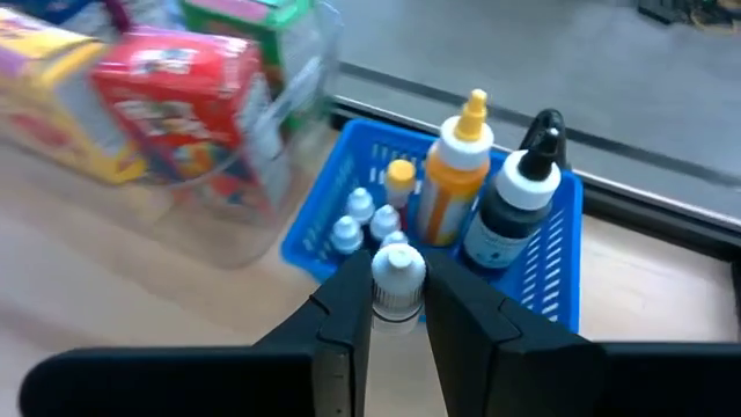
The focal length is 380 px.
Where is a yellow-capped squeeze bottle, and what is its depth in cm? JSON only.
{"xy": [452, 177], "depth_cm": 20.4}
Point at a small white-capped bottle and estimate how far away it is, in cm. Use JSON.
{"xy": [396, 278], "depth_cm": 9.4}
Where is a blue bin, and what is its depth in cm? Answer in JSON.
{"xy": [562, 269], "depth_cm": 21.0}
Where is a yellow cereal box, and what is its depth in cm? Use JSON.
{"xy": [52, 70], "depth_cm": 17.8}
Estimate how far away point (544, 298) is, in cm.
21.4
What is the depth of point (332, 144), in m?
0.323
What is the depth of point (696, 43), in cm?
188.4
